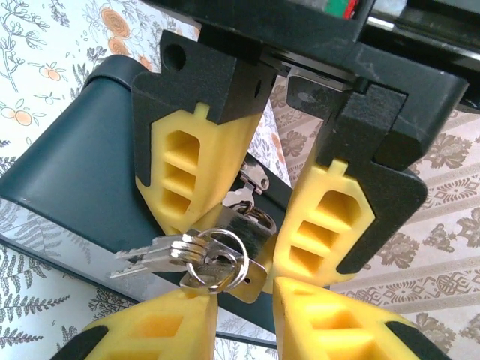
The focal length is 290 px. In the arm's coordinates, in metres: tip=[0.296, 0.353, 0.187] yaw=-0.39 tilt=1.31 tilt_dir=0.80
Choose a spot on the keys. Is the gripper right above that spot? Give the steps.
Keys: pixel (169, 255)
Where the gripper would land: (245, 291)
Error right in the image ≈ -0.026 m
Error up in the image ≈ 0.006 m
Image right, in the arm's axes = (cos(yaw), sin(yaw)) = (cos(-0.39), sin(-0.39)) = (0.925, -0.380)
Image up, in the arm's axes = (-sin(yaw), cos(yaw)) = (0.380, 0.925)
Move = error right × image right + error up × image up = -0.026 × (0.925, -0.380) + 0.006 × (0.380, 0.925) = (-0.022, 0.015) m
Target = tip + move = (0.296, 0.353) + (-0.022, 0.015) = (0.274, 0.368) m
Length of the move = √((-0.022)² + 0.015²) = 0.027 m
Lined up (within 0.02 m)? 0.027 ≥ 0.02, so no
